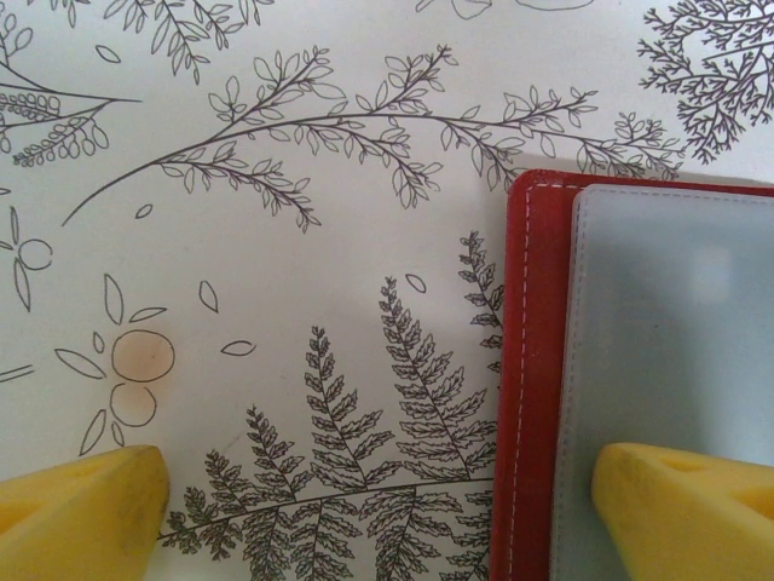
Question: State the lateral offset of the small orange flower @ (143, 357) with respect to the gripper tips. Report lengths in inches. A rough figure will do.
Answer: To be in line with the small orange flower @ (143, 357), the fingertips should slide 2 inches left.

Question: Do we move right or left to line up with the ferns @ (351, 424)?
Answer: For alignment with the ferns @ (351, 424), the direction of travel is left.

